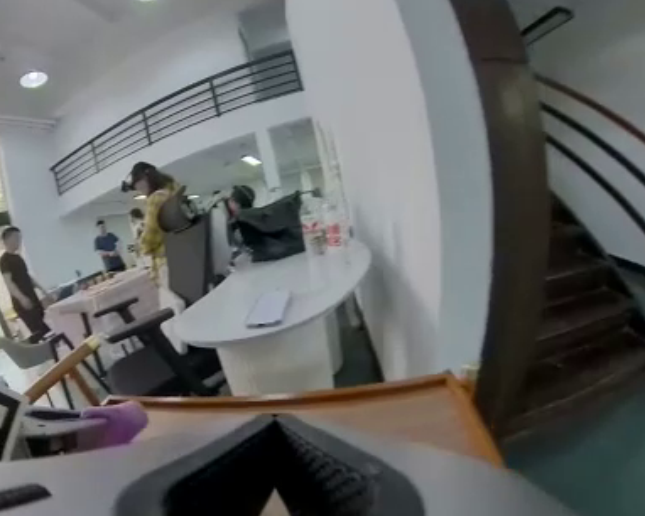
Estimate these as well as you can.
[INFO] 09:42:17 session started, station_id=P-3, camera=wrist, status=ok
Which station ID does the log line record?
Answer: The log line records the station ID as P-3.
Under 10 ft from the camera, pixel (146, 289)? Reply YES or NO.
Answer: YES
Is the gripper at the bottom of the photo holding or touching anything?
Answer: No, the gripper doesn't appear to be holding anything.
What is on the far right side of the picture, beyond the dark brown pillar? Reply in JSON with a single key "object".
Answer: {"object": "staircase"}
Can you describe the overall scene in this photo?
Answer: This is a bright indoor room with white walls, tables and chairs, and a railed balcony running along the upper level. Several people are in the left part of the room, including one in a yellow patterned top and a dark cap. A dark gripper is visible at the bottom of the picture.
